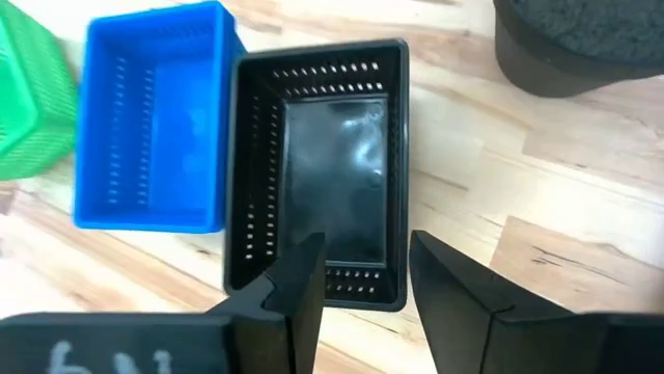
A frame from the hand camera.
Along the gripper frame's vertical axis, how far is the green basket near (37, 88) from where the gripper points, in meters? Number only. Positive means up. 0.035
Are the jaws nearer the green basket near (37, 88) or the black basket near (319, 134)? black basket
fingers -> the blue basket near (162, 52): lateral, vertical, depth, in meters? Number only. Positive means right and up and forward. (-0.156, 0.064, 0.207)
